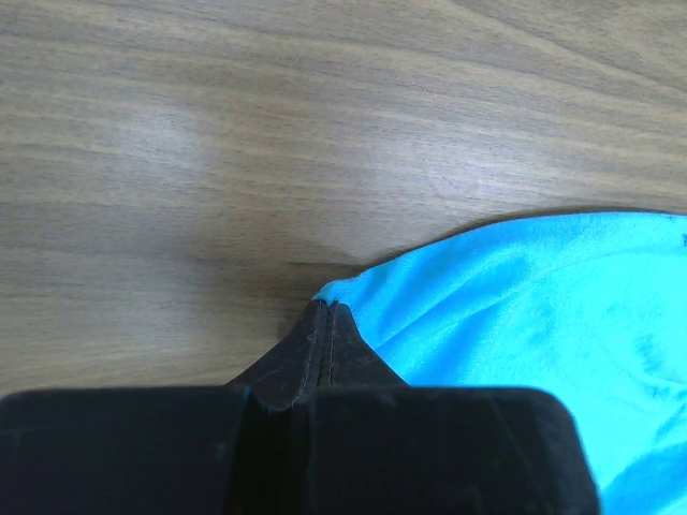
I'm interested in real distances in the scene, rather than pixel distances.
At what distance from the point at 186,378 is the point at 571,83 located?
19.4cm

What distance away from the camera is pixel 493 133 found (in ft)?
0.54

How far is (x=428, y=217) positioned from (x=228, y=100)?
0.09 meters

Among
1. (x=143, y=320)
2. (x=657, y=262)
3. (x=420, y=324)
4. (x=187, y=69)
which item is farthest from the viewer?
(x=657, y=262)

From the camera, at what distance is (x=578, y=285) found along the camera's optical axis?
19.3 cm

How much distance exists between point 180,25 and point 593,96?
6.24 inches

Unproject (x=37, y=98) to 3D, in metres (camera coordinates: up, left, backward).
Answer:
(0.051, 0.095, -0.127)

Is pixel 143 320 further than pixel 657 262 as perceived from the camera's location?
No

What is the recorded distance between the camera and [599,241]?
0.18 m

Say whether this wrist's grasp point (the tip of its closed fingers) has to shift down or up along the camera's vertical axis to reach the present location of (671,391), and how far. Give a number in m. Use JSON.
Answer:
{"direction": "down", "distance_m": 0.055}

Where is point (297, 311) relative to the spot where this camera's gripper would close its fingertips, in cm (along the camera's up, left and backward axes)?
(-0.3, 1.4, -1.9)

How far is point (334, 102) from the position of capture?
0.15 meters

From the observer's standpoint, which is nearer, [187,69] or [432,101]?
[187,69]

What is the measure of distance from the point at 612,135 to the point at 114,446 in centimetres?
20.9

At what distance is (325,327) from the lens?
0.12m

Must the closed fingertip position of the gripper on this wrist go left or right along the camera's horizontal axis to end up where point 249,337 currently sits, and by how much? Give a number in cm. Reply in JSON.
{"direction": "left", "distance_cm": 3.3}

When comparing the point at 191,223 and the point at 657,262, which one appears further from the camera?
the point at 657,262

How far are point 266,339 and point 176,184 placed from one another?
68 mm

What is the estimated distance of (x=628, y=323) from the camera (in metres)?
0.21

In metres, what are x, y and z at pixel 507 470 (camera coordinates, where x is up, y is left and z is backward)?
(-0.015, -0.012, -0.030)

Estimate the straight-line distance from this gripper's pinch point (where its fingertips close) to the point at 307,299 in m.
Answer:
0.02

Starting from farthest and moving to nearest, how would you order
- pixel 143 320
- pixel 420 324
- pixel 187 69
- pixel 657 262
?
1. pixel 657 262
2. pixel 420 324
3. pixel 143 320
4. pixel 187 69

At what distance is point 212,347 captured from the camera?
6.46 inches

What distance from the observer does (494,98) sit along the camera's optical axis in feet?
0.53

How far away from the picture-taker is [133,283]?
0.15 metres

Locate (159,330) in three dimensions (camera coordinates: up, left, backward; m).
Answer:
(-0.025, 0.070, -0.157)
